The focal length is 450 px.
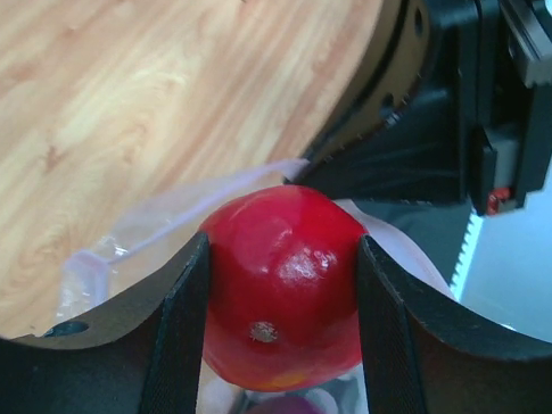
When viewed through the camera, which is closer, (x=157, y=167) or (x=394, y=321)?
(x=394, y=321)

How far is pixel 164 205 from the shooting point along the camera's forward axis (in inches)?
13.39

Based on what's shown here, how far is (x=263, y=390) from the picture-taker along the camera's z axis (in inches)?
6.00

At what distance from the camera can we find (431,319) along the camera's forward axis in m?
0.084

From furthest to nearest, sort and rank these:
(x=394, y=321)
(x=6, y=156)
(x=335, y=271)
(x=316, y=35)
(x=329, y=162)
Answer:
(x=316, y=35) > (x=6, y=156) > (x=329, y=162) > (x=335, y=271) > (x=394, y=321)

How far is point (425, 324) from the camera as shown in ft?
0.261

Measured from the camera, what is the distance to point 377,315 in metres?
0.114

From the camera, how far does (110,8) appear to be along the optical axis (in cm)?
37.5

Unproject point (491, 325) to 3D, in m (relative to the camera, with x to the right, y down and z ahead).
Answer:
(0.039, 0.022, 0.080)

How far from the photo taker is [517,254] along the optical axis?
16.42 inches

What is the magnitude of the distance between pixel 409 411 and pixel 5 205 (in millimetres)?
310

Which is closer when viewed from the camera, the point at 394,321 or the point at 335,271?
the point at 394,321

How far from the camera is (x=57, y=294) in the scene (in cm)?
30.2

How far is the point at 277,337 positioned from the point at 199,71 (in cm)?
29.9

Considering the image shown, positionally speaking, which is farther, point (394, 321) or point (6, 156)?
point (6, 156)

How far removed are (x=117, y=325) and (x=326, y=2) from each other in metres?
0.440

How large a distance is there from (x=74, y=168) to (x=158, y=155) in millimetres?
61

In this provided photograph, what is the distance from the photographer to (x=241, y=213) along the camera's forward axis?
14.5 centimetres

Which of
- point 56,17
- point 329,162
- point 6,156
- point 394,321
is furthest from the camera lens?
point 56,17

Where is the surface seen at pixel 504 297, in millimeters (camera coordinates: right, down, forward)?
(208, 82, 399)

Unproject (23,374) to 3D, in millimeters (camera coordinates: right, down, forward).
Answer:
(-25, 17, 45)

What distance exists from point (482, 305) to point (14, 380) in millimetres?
409

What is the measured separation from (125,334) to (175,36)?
360mm
